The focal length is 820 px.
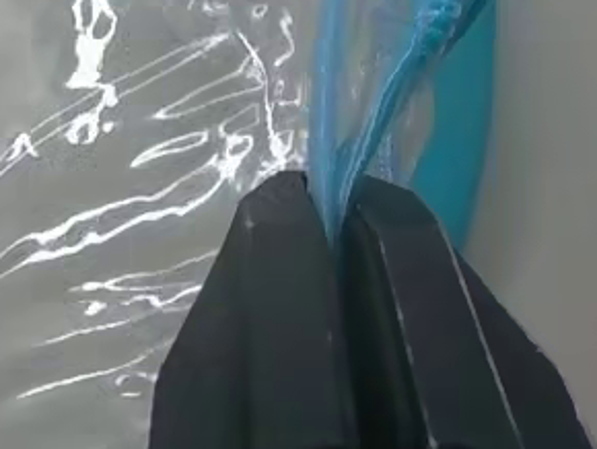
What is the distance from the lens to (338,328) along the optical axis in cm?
6.6

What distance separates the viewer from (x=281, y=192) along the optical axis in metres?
0.082

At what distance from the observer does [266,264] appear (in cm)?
7.2

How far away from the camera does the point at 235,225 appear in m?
0.079

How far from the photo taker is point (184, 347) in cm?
6.7

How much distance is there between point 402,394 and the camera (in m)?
0.064

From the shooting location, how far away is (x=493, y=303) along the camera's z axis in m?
0.070

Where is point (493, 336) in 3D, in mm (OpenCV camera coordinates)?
(15, 9, 68)

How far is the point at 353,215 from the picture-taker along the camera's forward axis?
0.080 meters

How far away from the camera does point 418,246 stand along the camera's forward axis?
0.074m
